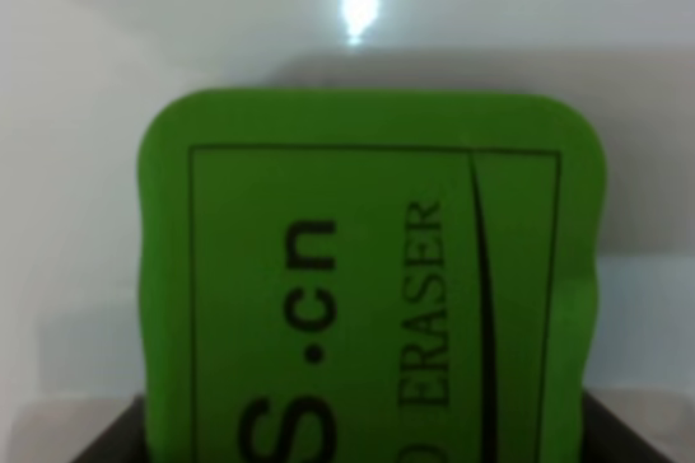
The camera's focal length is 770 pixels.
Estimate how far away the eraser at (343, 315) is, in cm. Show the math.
Actual span ≈ 5.0 cm
Endpoints: (140, 315), (595, 315)
Span in pixels = 595 − 140 = 455 px
Depth = focal length × actual span ÷ span in pixels = 770 × 5.0 ÷ 455 = 8.5 cm
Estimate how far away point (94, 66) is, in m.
0.098
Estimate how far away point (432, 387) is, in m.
0.087
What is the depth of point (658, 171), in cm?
10.1
